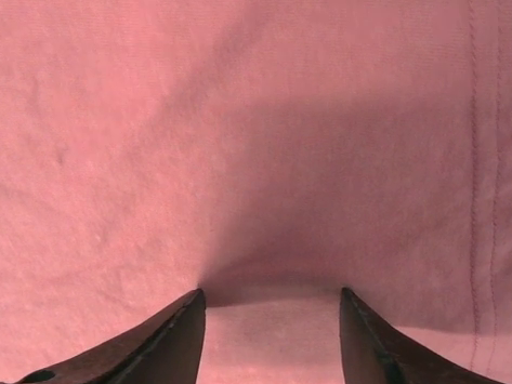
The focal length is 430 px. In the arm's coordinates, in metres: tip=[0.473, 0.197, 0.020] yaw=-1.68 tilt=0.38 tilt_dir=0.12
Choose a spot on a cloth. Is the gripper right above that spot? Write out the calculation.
Cloth: at (266, 148)
Going straight down, the gripper lands at: (271, 297)
Error right in the image ≈ 0.000 m
Error up in the image ≈ 0.053 m
Image right, in the arm's axes = (cos(yaw), sin(yaw)) = (cos(-1.68), sin(-1.68)) = (-0.109, -0.994)
Image up, in the arm's axes = (-sin(yaw), cos(yaw)) = (0.994, -0.109)
Move = error right × image right + error up × image up = 0.000 × (-0.109, -0.994) + 0.053 × (0.994, -0.109) = (0.053, -0.006) m
Target = tip + move = (0.473, 0.197) + (0.053, -0.006) = (0.526, 0.191) m
Length of the move = √(0.053² + (-0.006)²) = 0.053 m
Lined up (within 0.02 m)? 0.053 ≥ 0.02, so no
